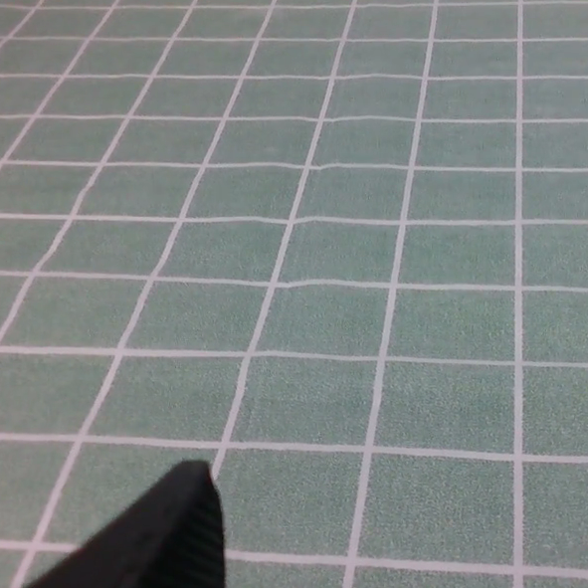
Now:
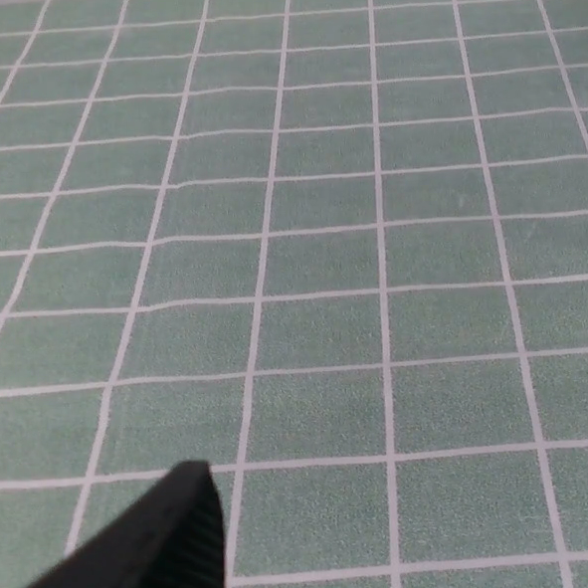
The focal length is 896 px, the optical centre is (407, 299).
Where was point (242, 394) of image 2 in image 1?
[373, 378]
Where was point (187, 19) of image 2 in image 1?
[338, 3]
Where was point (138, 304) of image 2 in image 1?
[278, 280]
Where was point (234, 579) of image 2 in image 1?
[356, 559]
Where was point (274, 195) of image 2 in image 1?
[413, 184]
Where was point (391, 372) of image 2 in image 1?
[523, 371]
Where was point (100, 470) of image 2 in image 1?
[236, 436]
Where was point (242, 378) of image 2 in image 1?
[374, 362]
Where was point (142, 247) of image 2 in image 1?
[284, 224]
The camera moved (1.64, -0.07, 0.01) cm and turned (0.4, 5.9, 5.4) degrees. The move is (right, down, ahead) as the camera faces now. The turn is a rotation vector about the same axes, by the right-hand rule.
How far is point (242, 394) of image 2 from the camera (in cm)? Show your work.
Same point in image 1: (373, 378)
Lens distortion: small
Corrected for the turn = (373, 378) rotated by (-0.4, -5.9, -5.4) degrees = (288, 392)
Disparity in x = 288 - 242 = 46 px
Pixels from centre = 288 - 407 = -119 px
Depth = (focal length * move right - pixels from centre * move ahead) / disparity = (896 * 1.64 - (-119) * 0.01) / 46 = (1469.44 - (-1.19)) / 46 = 1470.63 / 46 = 32.0 cm
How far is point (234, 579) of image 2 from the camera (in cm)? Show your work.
Same point in image 1: (356, 559)
Lens distortion: small
Corrected for the turn = (356, 559) rotated by (-0.4, -5.9, -5.4) degrees = (288, 576)
Disparity in x = 288 - 234 = 54 px
Pixels from centre = 288 - 407 = -119 px
Depth = (focal length * move right - pixels from centre * move ahead) / disparity = (896 * 1.64 - (-119) * 0.01) / 54 = (1469.44 - (-1.19)) / 54 = 1470.63 / 54 = 27.2 cm
